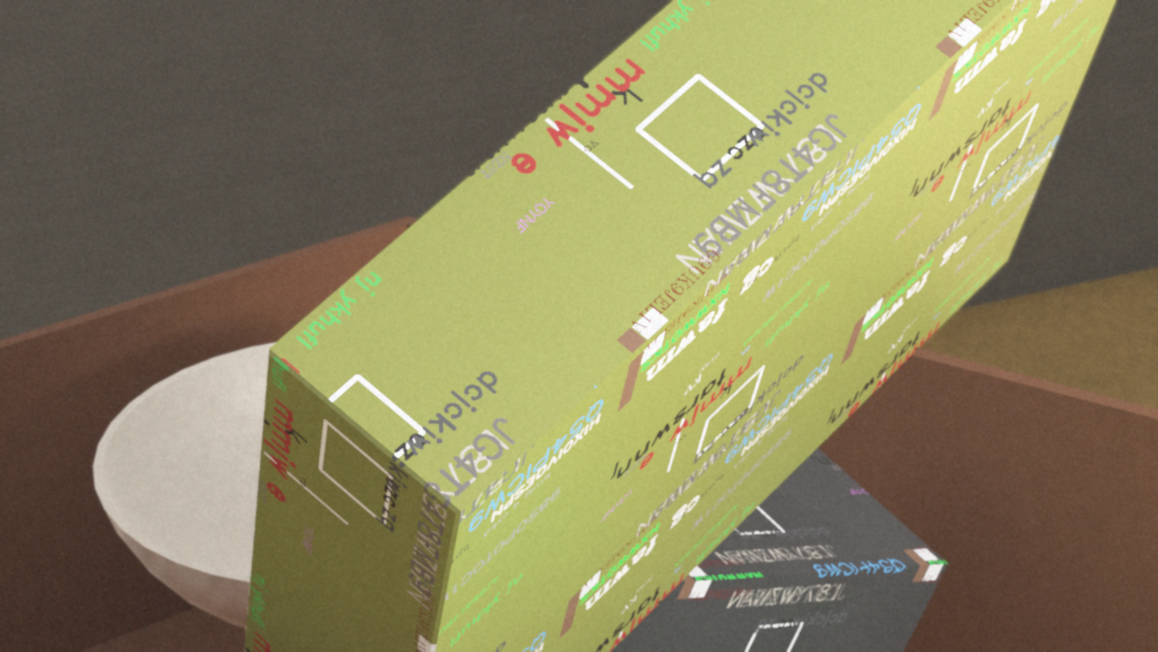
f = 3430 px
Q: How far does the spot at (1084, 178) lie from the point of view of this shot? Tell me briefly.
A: The distance between the lens and the spot at (1084, 178) is 3.92 meters.
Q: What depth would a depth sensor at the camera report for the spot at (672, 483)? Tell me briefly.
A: The depth of the spot at (672, 483) is 0.84 meters.
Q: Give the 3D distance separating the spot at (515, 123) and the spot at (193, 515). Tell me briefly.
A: The straight-line distance between the spot at (515, 123) and the spot at (193, 515) is 2.45 meters.
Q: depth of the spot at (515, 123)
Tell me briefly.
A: From the lens, the spot at (515, 123) is about 3.57 meters away.
